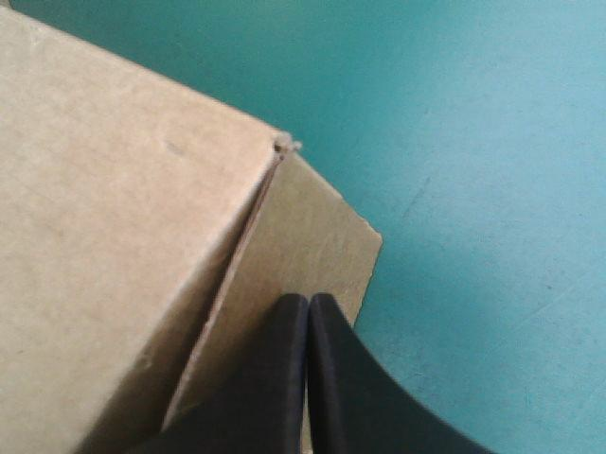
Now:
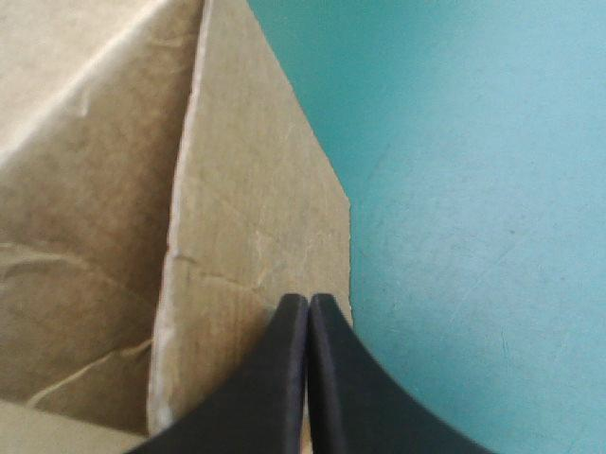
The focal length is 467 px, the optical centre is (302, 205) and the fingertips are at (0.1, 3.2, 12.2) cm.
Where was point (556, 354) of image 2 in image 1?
[576, 414]
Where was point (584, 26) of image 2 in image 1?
out of view
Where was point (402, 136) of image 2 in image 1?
[443, 172]
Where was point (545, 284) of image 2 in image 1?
[577, 345]
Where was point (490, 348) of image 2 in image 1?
[513, 401]
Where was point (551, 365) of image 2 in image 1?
[570, 423]
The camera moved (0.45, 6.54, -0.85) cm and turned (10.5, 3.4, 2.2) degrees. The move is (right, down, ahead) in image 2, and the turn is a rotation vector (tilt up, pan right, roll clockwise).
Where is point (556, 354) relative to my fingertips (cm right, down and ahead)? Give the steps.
In image 1: (576, 414)
Lens distortion: small
With the camera's turn undone = (576, 414) rotated by (-10.5, -3.4, -2.2) degrees = (576, 506)
Disparity in y = 506 − 354 = 152 px
Pixels from centre = 506 − 205 = 301 px
Depth = (focal length × move down − pixels from centre × move ahead) / disparity = (467 × 6.54 − 301 × (-0.85)) / 152 = (3054.18 − (-255.85)) / 152 = 3310.03 / 152 = 21.8 cm
Right of the camera ≈ 11.7 cm
Down from the camera ≈ 6.9 cm
From the fingertips = (right, down, depth) − fingertips = (11.7, 6.9, 21.8) − (0.1, 3.2, 12.2) = (11.6, 3.7, 9.6) cm
Would closing now pinch that exact spot? no
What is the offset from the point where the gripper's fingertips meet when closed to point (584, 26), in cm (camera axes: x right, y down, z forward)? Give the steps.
In image 1: out of view, so can't triangulate
Depth by eye ≈ 25.9 cm
Right of the camera ≈ 15.5 cm
Down from the camera ≈ -9.8 cm
From the fingertips = (right, down, depth) − fingertips = (15.5, -9.8, 25.9) − (0.1, 3.2, 12.2) = (15.4, -13.0, 13.7) cm
Would closing now pinch that exact spot? no
